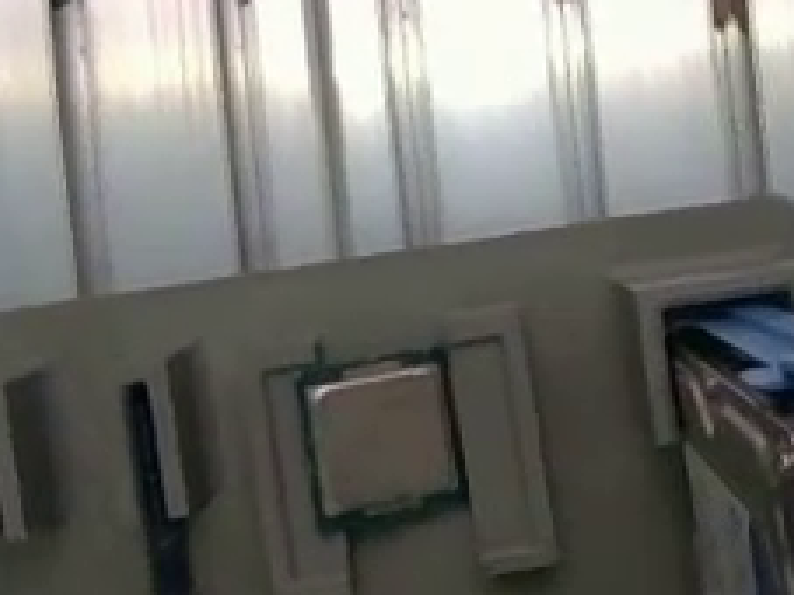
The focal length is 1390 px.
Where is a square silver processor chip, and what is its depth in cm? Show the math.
Location: (379, 439)
Endpoints: (368, 364), (392, 509)
Apparent size = sqrt((392 - 368)^2 + (509 - 364)^2) = 147 px
True size: about 3.4 cm
Distance = focal length * true size / apparent size = 1390 * 3.4 / 147 = 32.1 cm
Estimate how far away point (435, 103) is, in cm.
33.7
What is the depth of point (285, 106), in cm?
33.6
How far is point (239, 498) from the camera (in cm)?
32.5
